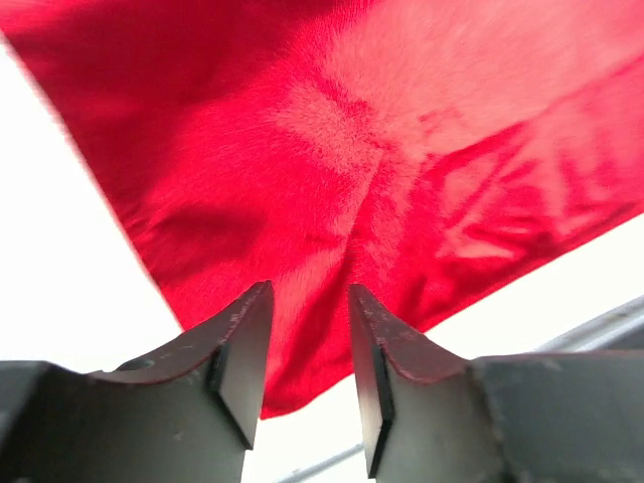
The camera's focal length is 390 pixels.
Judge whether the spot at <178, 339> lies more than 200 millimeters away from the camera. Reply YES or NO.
NO

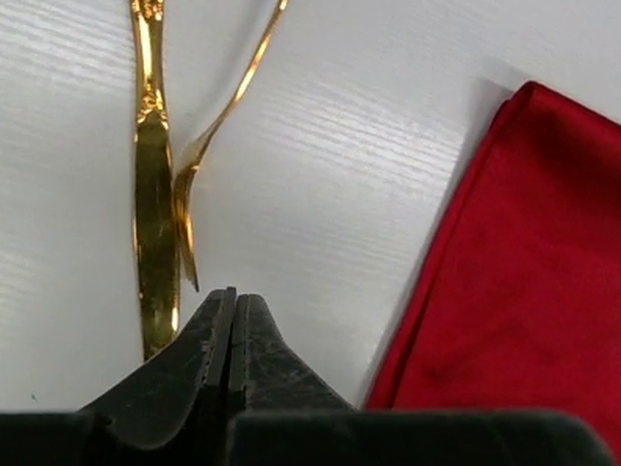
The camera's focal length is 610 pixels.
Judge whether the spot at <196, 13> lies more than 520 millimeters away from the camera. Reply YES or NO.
NO

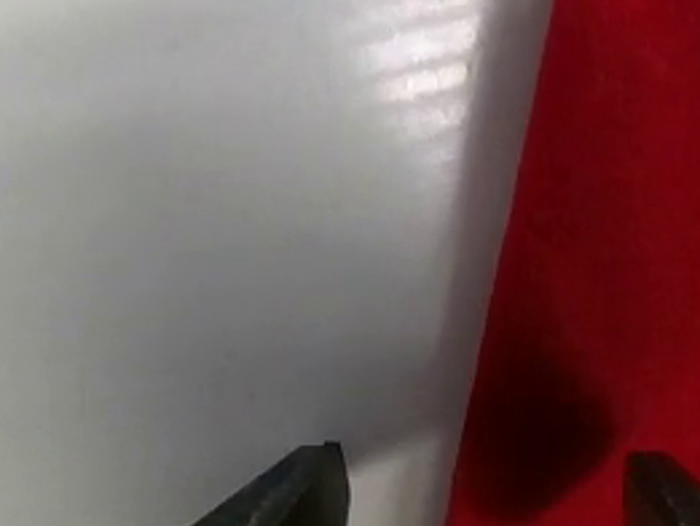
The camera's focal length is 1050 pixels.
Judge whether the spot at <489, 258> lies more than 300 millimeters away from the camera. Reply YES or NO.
NO

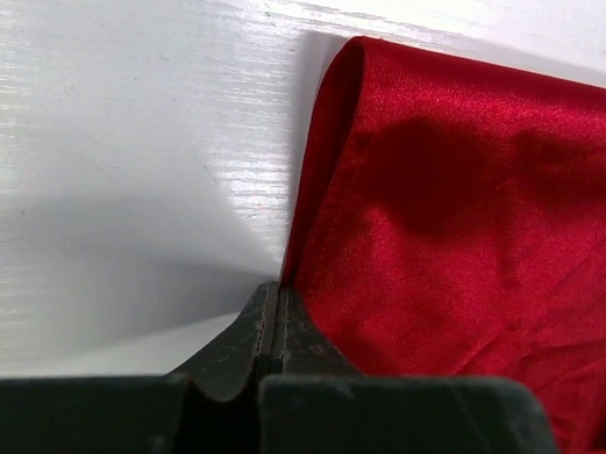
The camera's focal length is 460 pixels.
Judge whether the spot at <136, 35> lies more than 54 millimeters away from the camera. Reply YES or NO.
YES

